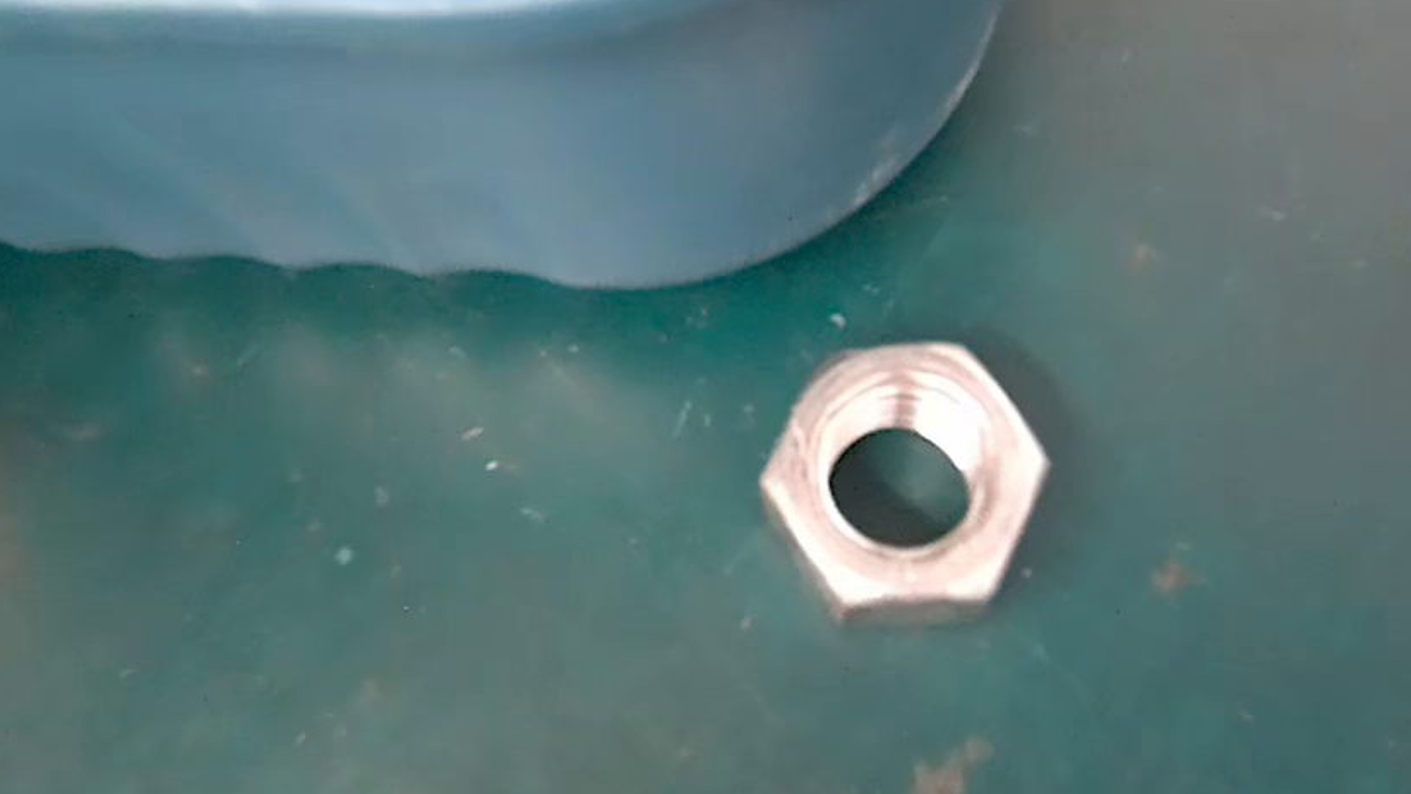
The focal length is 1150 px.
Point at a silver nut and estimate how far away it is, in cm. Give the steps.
Pixel: (923, 388)
Opposite edges: (833, 360), (984, 607)
Apparent size = sqrt((984 - 833)**2 + (607 - 360)**2) = 289 px
Actual size ~ 2.7 cm
Distance from the camera = focal length * actual size / apparent size = 1150 * 2.7 / 289 = 10.7 cm
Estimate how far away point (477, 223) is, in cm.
11.1
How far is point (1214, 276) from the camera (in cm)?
12.5
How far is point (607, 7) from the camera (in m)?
0.071
